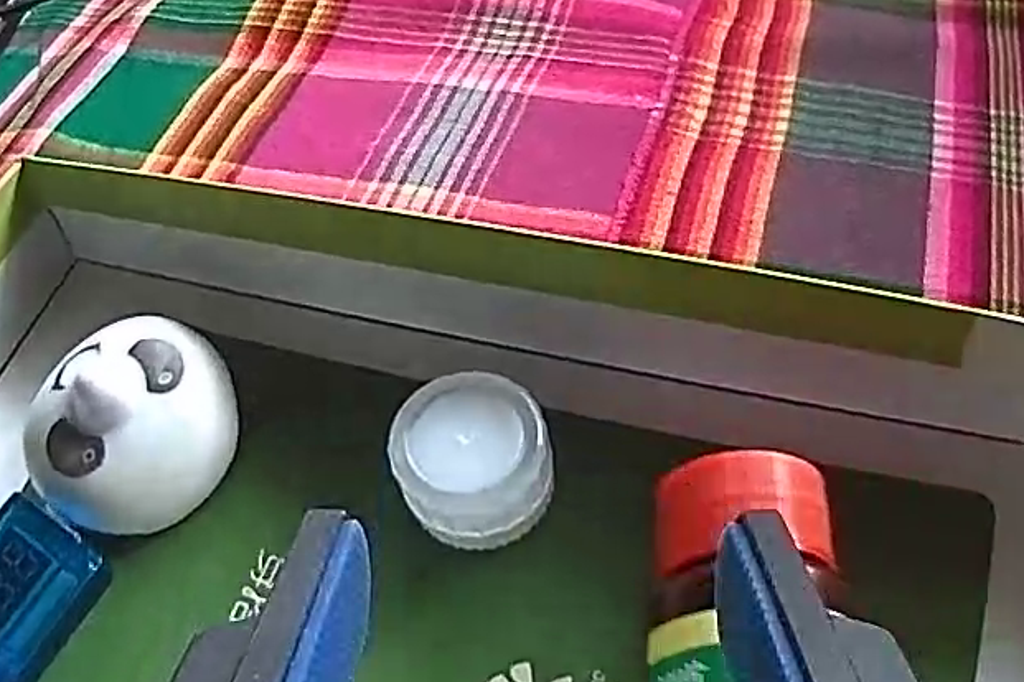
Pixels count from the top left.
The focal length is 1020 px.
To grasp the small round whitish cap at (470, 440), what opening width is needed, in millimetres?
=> About 26 mm, judging by the image.
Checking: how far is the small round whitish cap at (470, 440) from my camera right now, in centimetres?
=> It's 17.0 cm away.
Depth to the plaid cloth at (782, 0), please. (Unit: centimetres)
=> 27.4 cm, roughly.
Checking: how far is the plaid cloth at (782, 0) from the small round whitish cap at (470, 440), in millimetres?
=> Approximately 170 mm.
